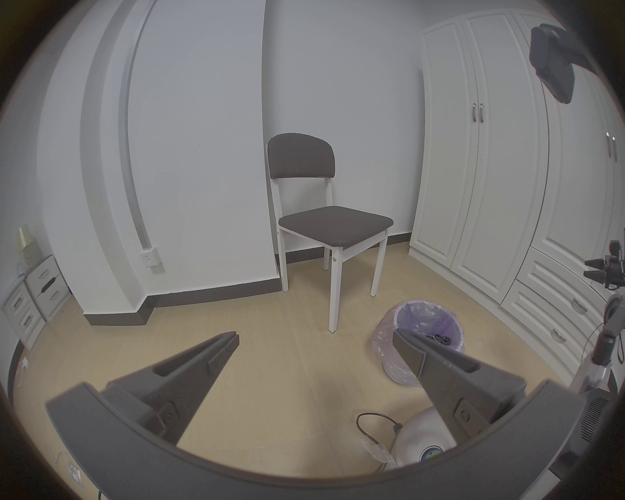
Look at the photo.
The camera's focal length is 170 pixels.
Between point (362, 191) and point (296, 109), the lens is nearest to point (296, 109).
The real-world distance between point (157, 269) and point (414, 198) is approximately 1919 mm.
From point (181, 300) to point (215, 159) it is 754 mm.
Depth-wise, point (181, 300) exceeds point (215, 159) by 197 mm.
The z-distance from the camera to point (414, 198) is 1323 mm.
